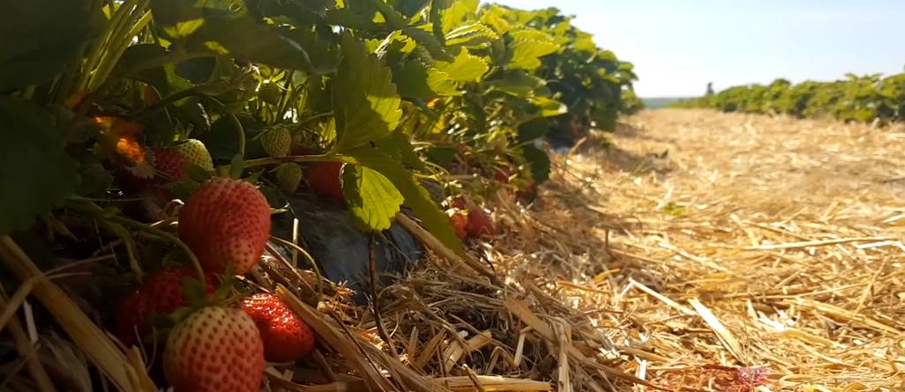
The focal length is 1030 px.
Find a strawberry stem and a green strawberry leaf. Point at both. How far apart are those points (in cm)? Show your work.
Strawberry stem: pixel (135, 225), depth: about 36.7 cm
Green strawberry leaf: pixel (408, 192), depth: about 43.0 cm
Offset across the image: about 9.6 cm
Depth offset = 43.0 - 36.7 = 6.3 cm
Total distance = sqrt(offset across the image^2 + depth offset^2) = sqrt(9.6^2 + 6.3^2) = 11.5 cm
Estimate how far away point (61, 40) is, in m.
0.32
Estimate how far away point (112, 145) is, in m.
0.38
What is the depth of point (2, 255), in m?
0.34
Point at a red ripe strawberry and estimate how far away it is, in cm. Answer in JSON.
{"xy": [153, 301], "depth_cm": 35.6}
